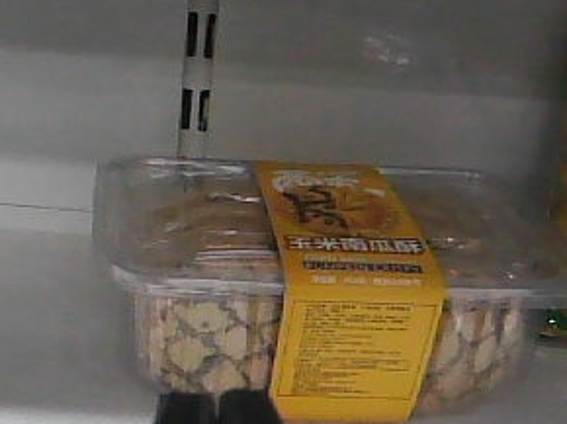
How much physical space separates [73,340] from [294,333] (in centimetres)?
15.1

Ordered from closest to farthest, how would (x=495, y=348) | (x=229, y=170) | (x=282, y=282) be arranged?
1. (x=282, y=282)
2. (x=495, y=348)
3. (x=229, y=170)

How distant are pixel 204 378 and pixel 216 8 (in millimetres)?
242

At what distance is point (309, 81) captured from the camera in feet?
1.997

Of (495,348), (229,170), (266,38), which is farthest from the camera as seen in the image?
(266,38)

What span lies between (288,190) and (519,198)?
13.9 cm

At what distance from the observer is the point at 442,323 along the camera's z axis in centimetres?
44.2

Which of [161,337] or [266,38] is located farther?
[266,38]

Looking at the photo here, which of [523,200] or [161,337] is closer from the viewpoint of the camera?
[161,337]

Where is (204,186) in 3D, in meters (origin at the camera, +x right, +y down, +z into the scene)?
(-0.042, -0.014, 0.515)

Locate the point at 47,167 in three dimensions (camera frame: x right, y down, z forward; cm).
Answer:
(-15.4, -3.0, 62.4)

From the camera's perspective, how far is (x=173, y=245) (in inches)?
17.81

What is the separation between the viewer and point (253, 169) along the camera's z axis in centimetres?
53.8

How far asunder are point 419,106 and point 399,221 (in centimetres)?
15.7

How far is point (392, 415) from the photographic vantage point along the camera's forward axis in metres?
0.471

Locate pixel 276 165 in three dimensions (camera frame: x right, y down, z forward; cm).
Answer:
(-0.4, -2.7, 54.6)

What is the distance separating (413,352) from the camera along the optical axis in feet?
1.469

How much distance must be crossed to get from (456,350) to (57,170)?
0.979 feet

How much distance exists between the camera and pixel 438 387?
0.468m

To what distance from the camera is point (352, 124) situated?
2.036ft

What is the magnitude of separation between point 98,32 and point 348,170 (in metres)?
0.181

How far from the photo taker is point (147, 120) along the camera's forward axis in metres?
0.614

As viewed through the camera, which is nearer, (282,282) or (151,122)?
(282,282)
